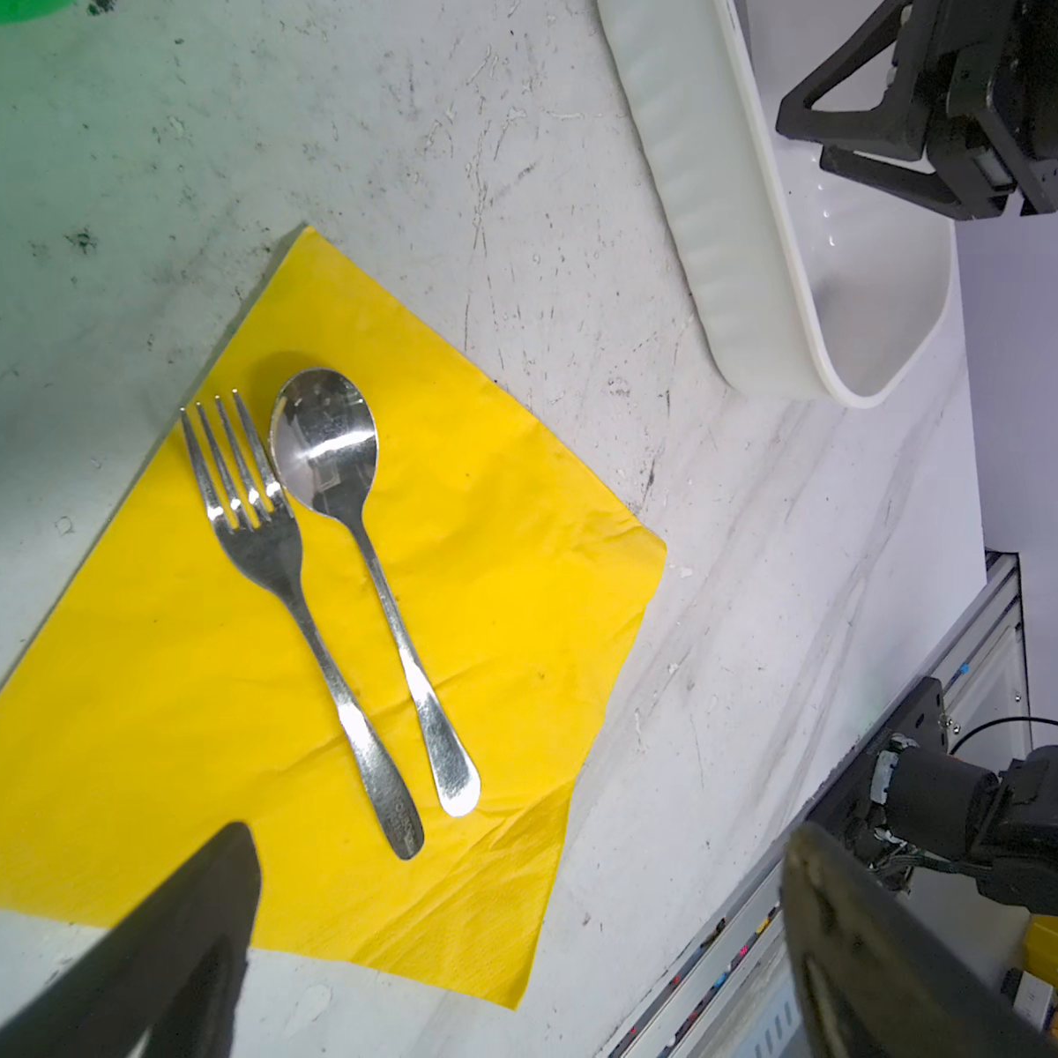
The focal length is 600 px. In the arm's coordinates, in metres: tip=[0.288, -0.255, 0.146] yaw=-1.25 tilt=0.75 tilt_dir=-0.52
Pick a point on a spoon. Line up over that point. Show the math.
Spoon: at (327, 448)
Spot straight below the gripper: (304, 688)
Error right in the image ≈ 0.002 m
Error up in the image ≈ 0.073 m
Image right, in the arm's axes = (cos(yaw), sin(yaw)) = (cos(-1.25), sin(-1.25)) = (0.315, -0.949)
Image up, in the arm's axes = (-sin(yaw), cos(yaw)) = (0.949, 0.315)
Move = error right × image right + error up × image up = 0.002 × (0.315, -0.949) + 0.073 × (0.949, 0.315) = (0.070, 0.021) m
Target = tip + move = (0.288, -0.255) + (0.070, 0.021) = (0.358, -0.234) m
Distance to move = √(0.070² + 0.021²) = 0.073 m
Lined up already (within 0.02 m)? 0.073 ≥ 0.02, so no
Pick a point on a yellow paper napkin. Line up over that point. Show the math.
Yellow paper napkin: at (173, 697)
Spot straight below the gripper: (304, 688)
Error right in the image ≈ -0.038 m
Error up in the image ≈ 0.003 m
Image right, in the arm's axes = (cos(yaw), sin(yaw)) = (cos(-1.25), sin(-1.25)) = (0.315, -0.949)
Image up, in the arm's axes = (-sin(yaw), cos(yaw)) = (0.949, 0.315)
Move = error right × image right + error up × image up = -0.038 × (0.315, -0.949) + 0.003 × (0.949, 0.315) = (-0.009, 0.037) m
Target = tip + move = (0.288, -0.255) + (-0.009, 0.037) = (0.279, -0.218) m
Distance to move = √((-0.009)² + 0.037²) = 0.038 m
Lined up already (within 0.02 m)? 0.038 ≥ 0.02, so no
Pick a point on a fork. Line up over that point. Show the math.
Fork: at (292, 596)
Spot straight below the gripper: (304, 688)
Error right in the image ≈ -0.005 m
Error up in the image ≈ 0.029 m
Image right, in the arm's axes = (cos(yaw), sin(yaw)) = (cos(-1.25), sin(-1.25)) = (0.315, -0.949)
Image up, in the arm's axes = (-sin(yaw), cos(yaw)) = (0.949, 0.315)
Move = error right × image right + error up × image up = -0.005 × (0.315, -0.949) + 0.029 × (0.949, 0.315) = (0.026, 0.014) m
Target = tip + move = (0.288, -0.255) + (0.026, 0.014) = (0.314, -0.241) m
Distance to move = √(0.026² + 0.014²) = 0.030 m
Lined up already (within 0.02 m)? 0.030 ≥ 0.02, so no
